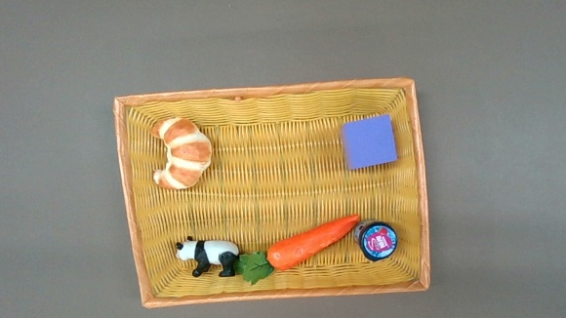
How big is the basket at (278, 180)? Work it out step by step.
Physical span ≈ 39.8 cm
Edges: (125, 202), (425, 182)
Span in the image = sqrt((425 - 125)^2 + (202 - 182)^2) = 301 px
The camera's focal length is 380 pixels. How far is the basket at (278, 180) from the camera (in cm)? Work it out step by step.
Depth = focal length * physical span / span in the image = 380 * 39.8 / 301 = 50.2 cm
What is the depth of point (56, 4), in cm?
53.9
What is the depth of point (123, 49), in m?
0.54
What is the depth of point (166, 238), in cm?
54.9
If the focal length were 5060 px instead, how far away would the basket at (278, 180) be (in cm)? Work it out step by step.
Depth = focal length * physical span / span in the image = 5060 * 39.8 / 301 = 669.1 cm
